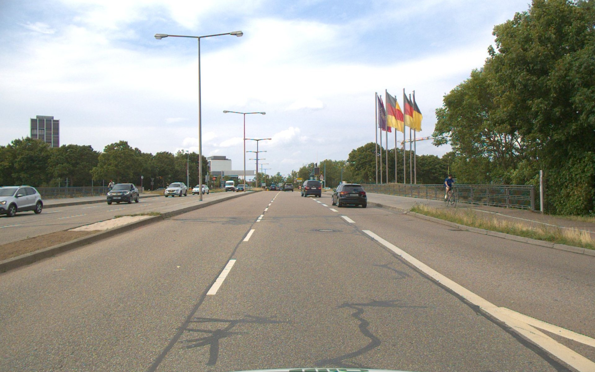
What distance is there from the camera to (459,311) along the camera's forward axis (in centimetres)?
599

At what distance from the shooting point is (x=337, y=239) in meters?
13.3

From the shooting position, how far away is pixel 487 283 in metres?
7.85

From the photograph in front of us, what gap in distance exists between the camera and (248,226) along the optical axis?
16.5 meters

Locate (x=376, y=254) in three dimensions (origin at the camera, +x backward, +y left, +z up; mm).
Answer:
(-10647, -1587, -1460)

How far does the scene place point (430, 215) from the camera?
69.2ft

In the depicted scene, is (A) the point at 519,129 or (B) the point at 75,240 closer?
(B) the point at 75,240

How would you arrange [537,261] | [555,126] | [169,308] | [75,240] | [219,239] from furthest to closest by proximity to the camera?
1. [555,126]
2. [219,239]
3. [75,240]
4. [537,261]
5. [169,308]

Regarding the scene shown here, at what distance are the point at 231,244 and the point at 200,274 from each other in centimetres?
374

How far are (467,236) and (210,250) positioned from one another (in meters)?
7.80

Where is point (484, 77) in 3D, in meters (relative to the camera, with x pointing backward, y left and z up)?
(-24.90, -9.04, 4.98)

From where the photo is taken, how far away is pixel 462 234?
49.8 feet

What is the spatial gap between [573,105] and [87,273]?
1738cm

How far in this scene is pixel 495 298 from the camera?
6759 millimetres

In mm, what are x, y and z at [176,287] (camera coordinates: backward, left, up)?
(-7191, 1810, -1432)

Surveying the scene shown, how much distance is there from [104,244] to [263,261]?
4338 mm

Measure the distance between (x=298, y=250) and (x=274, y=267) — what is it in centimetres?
214

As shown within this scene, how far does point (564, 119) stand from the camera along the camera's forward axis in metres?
18.6

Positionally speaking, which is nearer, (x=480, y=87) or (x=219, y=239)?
(x=219, y=239)

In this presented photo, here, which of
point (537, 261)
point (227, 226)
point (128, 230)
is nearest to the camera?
point (537, 261)

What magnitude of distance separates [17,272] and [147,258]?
7.46 feet

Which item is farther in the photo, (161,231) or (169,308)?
(161,231)

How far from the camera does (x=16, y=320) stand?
18.1 feet
